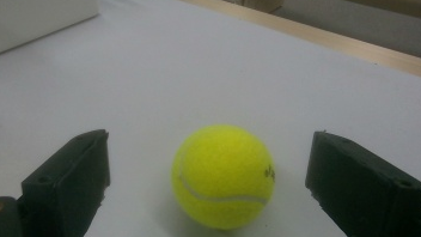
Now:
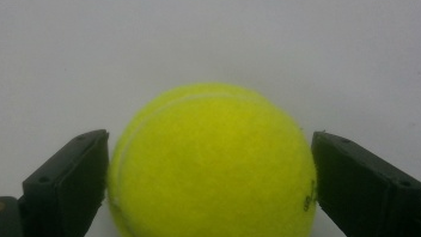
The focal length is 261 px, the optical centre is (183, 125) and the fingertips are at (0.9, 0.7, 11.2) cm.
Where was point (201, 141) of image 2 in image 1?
[220, 142]
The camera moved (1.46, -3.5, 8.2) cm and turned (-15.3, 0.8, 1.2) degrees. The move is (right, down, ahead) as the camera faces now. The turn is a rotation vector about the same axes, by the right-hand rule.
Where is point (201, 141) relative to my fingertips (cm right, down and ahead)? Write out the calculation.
Match in image 1: (220, 142)
Lens distortion: small
Without the rotation = (220, 142) rotated by (15.3, -0.8, -1.2) degrees = (217, 71)
Shift in y = 71 - 141 = -70 px
Pixels from centre = 71 - 125 = -54 px
Depth = (focal length · move down - pixels from centre · move ahead) / shift = (261 · (-3.5) - (-54) · 8.2) / (-70) = (-913.5 - (-442.8)) / (-70) = -470.7 / (-70) = 6.7 cm
Right of the camera = (x - centre x) · depth / focal length = (201 - 183) · 6.7 / 261 = 0.5 cm
Down from the camera = (y - centre y) · depth / focal length = (141 - 125) · 6.7 / 261 = 0.4 cm
From the fingertips = (right, down, depth) - fingertips = (0.5, 0.4, 6.7) - (0.9, 0.7, 11.2) = (-0.4, -0.3, -4.5) cm
Between the fingers? maybe
